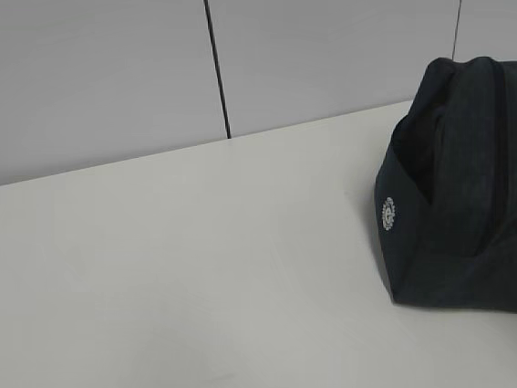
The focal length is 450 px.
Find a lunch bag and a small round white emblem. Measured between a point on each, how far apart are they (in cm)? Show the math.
Lunch bag: at (470, 183), depth ≈ 35.7 cm
Small round white emblem: at (388, 214), depth ≈ 45.2 cm
Offset across the image ≈ 4.8 cm
Depth offset = 45.2 - 35.7 = 9.5 cm
Straight-line distance = √(offset across the image² + depth offset²) = √(4.8² + 9.5²) = 10.6 cm
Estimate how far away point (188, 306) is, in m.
0.450
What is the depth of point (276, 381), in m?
0.379
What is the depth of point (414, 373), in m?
0.374
